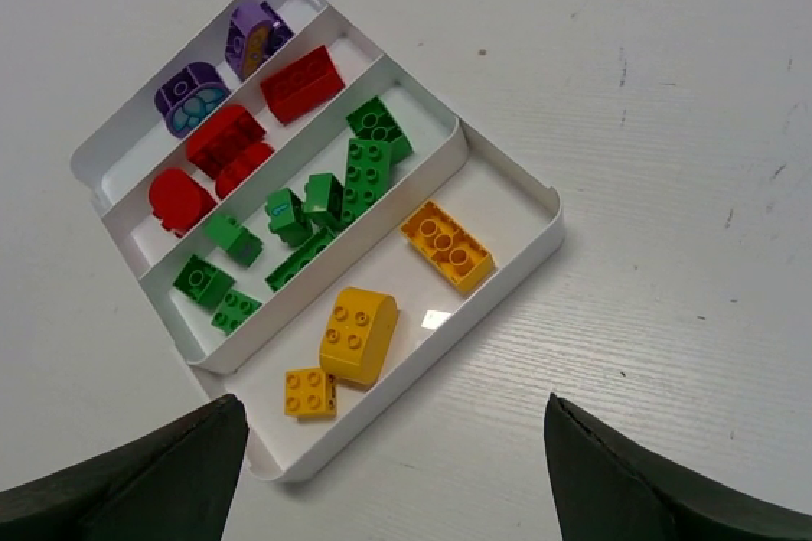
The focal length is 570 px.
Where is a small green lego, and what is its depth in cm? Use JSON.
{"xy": [202, 280], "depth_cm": 43.8}
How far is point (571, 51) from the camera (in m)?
0.425
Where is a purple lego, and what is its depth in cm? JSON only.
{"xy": [195, 91], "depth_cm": 46.6}
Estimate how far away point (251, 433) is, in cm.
41.5
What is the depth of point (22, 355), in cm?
51.0
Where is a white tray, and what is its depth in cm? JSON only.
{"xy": [455, 168], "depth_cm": 41.7}
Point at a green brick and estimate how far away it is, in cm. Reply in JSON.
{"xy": [371, 121], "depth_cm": 43.6}
